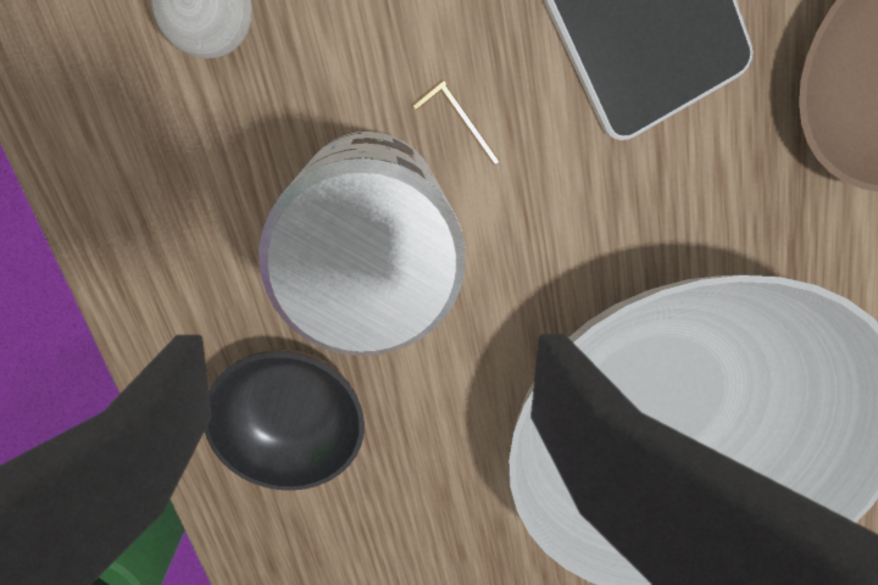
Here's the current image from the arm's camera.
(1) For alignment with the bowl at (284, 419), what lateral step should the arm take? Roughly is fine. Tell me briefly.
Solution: About 52 millimeters to the left, I think.
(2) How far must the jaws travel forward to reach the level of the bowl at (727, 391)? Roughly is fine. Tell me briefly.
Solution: About 188 millimeters along the axis.
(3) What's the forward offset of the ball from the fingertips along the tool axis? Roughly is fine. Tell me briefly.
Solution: 152 millimeters along the approach axis.
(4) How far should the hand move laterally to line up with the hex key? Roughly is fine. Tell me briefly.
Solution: 45 millimeters to the right, more or less.
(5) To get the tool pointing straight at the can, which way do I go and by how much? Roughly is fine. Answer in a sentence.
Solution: Translate 3 millimeters to the left and 6 millimeters up.
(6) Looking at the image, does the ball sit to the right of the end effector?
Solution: No
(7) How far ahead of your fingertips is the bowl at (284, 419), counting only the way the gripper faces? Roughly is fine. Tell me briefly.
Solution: 194 millimeters or so.
